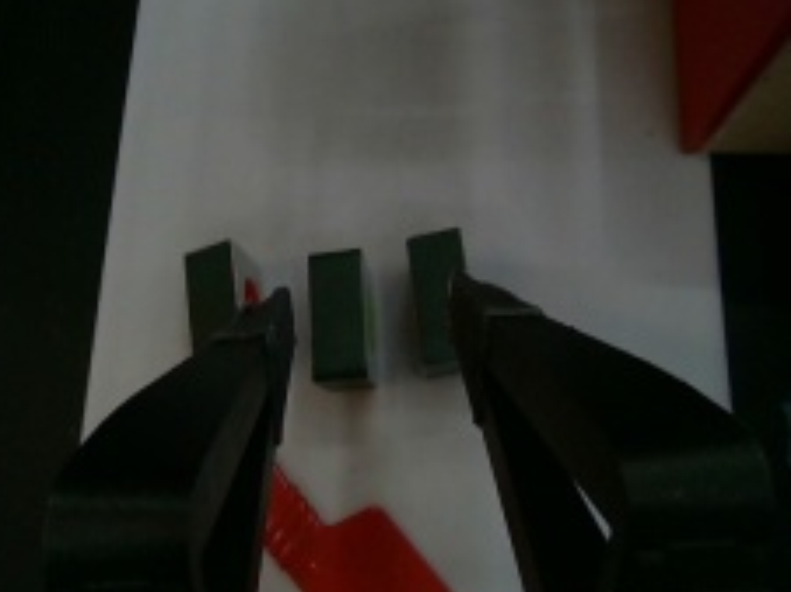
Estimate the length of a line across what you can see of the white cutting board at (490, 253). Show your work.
Actual size: about 25.4 cm
Opposite edges: (112, 206), (716, 281)
Size in the image = sqrt((716 - 112)^2 + (281 - 206)^2) = 609 px
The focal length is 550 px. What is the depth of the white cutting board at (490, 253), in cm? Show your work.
Depth = focal length * actual size / size in the image = 550 * 25.4 / 609 = 22.9 cm
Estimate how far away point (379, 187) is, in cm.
23.5
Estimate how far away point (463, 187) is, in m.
0.231
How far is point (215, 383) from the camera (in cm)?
9.5
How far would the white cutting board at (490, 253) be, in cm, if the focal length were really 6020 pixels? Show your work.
Depth = focal length * actual size / size in the image = 6020 * 25.4 / 609 = 251.1 cm
